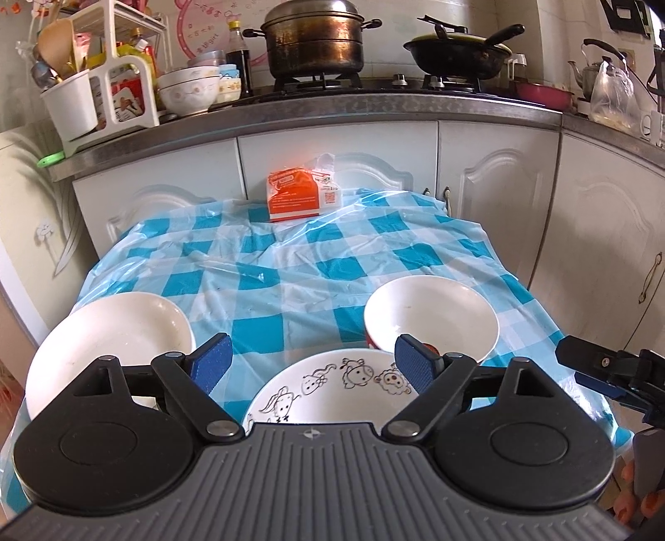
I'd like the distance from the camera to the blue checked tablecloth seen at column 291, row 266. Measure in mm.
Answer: Its depth is about 402 millimeters.
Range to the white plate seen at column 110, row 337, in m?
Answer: 0.250 meters or so.
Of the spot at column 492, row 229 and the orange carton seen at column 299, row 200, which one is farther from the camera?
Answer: The spot at column 492, row 229 is further.
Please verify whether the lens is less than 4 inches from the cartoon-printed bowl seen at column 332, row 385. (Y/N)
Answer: N
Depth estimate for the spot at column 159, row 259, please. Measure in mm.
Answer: Depth: 443 millimeters.
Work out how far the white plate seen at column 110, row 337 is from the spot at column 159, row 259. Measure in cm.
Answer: Around 21.3 centimeters, point to point.
